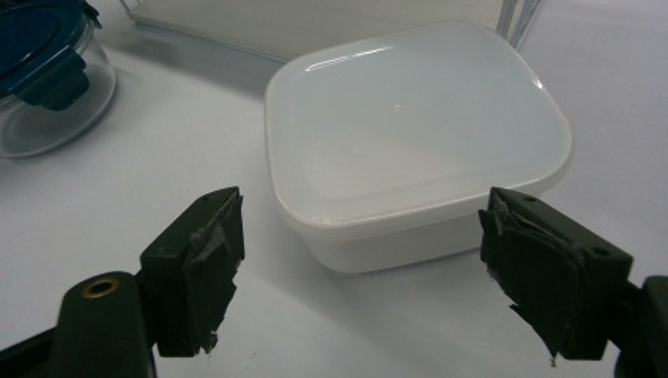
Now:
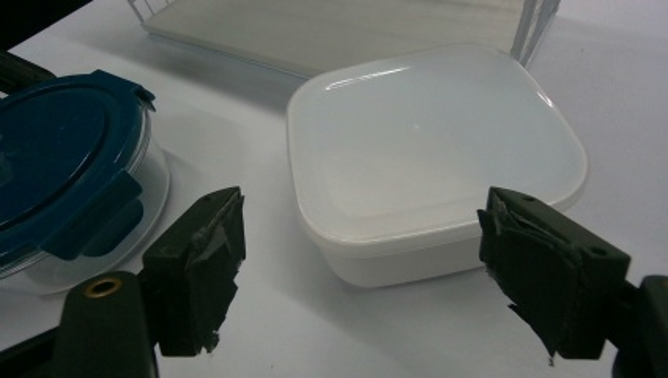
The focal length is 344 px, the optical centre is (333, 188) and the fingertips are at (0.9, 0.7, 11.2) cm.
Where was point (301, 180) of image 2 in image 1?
[274, 162]
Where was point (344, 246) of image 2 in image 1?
[323, 229]
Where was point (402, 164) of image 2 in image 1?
[383, 145]
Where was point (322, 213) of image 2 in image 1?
[299, 197]
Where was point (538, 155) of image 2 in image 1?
[522, 133]
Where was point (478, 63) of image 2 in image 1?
[463, 41]
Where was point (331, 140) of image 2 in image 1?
[309, 122]
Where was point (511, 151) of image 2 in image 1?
[495, 131]
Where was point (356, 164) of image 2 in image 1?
[335, 146]
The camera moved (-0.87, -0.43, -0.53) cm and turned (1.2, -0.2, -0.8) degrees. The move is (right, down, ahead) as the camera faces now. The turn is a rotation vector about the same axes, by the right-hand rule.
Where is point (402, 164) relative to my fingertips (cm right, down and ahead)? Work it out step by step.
Same point in image 1: (383, 145)
Lens distortion: small
With the camera's turn undone = (383, 145) rotated by (-1.2, 0.2, 0.8) degrees = (385, 153)
Disparity in x = 385 - 402 = -17 px
Pixels from centre = 385 - 333 = 52 px
Depth = (focal length * move right - pixels from centre * move ahead) / disparity = (344 * (-0.87) - 52 * (-0.53)) / (-17) = (-299.28 - (-27.56)) / (-17) = -271.72 / (-17) = 16.0 cm
Right of the camera = (x - centre x) * depth / focal length = (402 - 333) * 16.0 / 344 = 3.2 cm
Down from the camera = (y - centre y) * depth / focal length = (164 - 188) * 16.0 / 344 = -1.1 cm
Offset = (right, down, depth) - fingertips = (3.2, -1.1, 16.0) - (0.9, 0.7, 11.2) = (2.3, -1.8, 4.8) cm
Would closing now pinch that exact spot? no
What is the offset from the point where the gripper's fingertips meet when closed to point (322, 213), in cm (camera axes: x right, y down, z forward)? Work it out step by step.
Same point in image 1: (299, 197)
Lens distortion: small
With the camera's turn undone = (299, 197) rotated by (-1.2, 0.2, 0.8) degrees = (300, 204)
Disparity in x = 300 - 322 = -22 px
Pixels from centre = 300 - 333 = -33 px
Depth = (focal length * move right - pixels from centre * move ahead) / disparity = (344 * (-0.87) - (-33) * (-0.53)) / (-22) = (-299.28 - 17.49) / (-22) = -316.77 / (-22) = 14.4 cm
Right of the camera = (x - centre x) * depth / focal length = (322 - 333) * 14.4 / 344 = -0.5 cm
Down from the camera = (y - centre y) * depth / focal length = (213 - 188) * 14.4 / 344 = 1.0 cm
Offset = (right, down, depth) - fingertips = (-0.5, 1.0, 14.4) - (0.9, 0.7, 11.2) = (-1.4, 0.3, 3.2) cm
Would closing now pinch that exact spot? no
